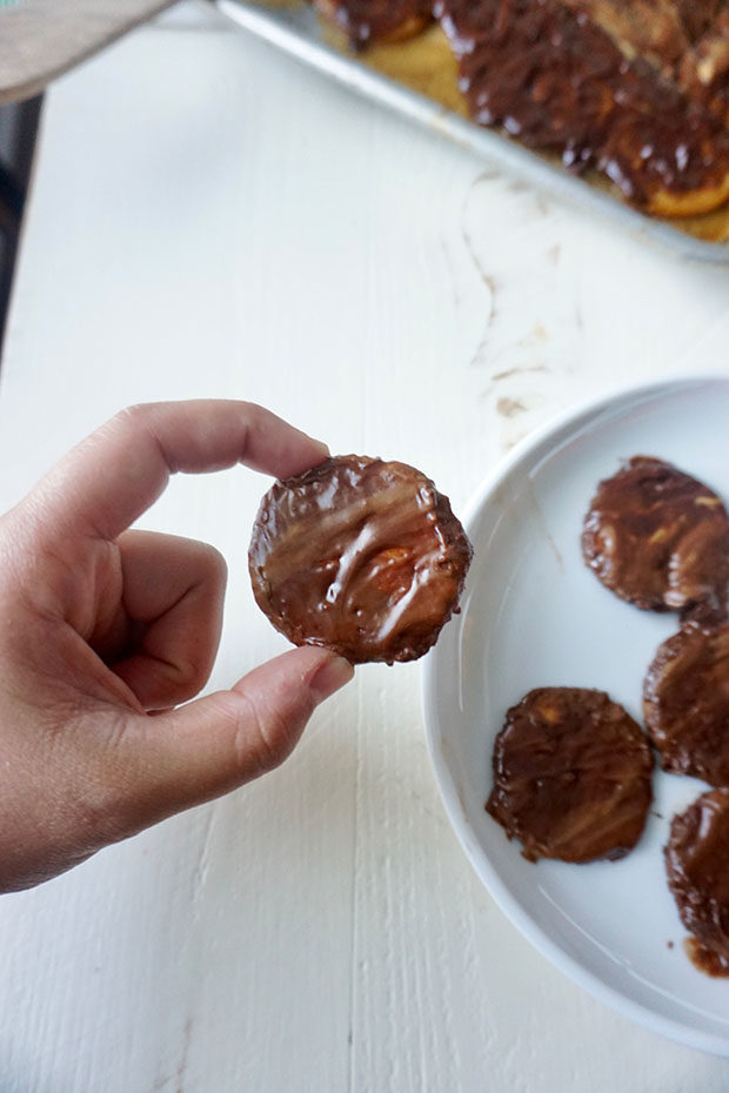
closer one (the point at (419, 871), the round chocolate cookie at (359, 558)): the round chocolate cookie at (359, 558)
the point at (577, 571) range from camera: 381 mm
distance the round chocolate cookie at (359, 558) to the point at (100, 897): 137 mm
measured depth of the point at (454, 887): 364 mm
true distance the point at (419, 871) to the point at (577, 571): 99 mm
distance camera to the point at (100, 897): 366 mm
